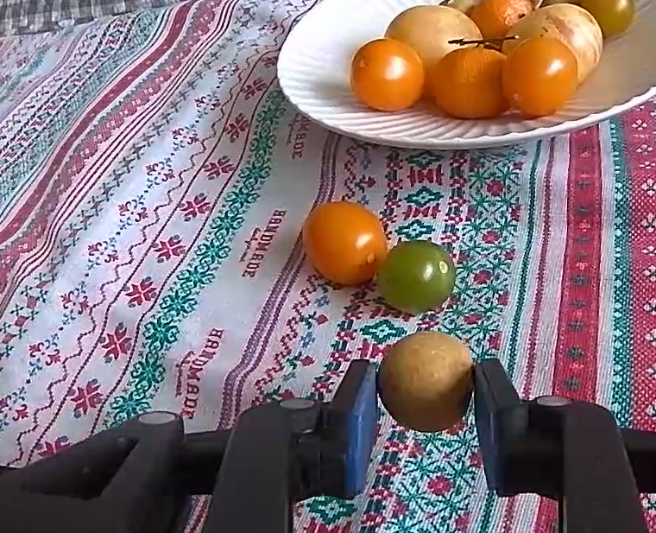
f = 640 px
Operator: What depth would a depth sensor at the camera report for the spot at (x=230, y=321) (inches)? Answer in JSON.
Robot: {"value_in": 9.9}
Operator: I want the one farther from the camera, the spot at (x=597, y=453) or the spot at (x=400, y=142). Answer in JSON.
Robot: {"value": "spot at (x=400, y=142)"}
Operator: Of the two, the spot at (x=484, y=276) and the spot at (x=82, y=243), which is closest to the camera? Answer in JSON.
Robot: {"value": "spot at (x=484, y=276)"}
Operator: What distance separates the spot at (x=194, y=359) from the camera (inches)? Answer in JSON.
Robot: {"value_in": 9.6}
